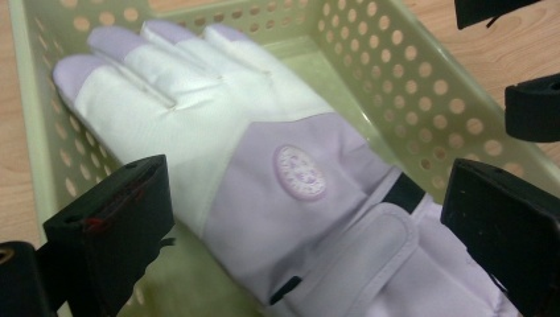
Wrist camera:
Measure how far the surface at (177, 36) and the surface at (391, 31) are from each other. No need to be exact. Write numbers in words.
Fourteen centimetres
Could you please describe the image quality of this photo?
Slightly soft and grainy
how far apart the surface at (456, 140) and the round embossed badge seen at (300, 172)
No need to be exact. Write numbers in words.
Eleven centimetres
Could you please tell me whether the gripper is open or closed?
It is open
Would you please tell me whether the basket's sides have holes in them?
Yes, the basket's sides have many round holes.
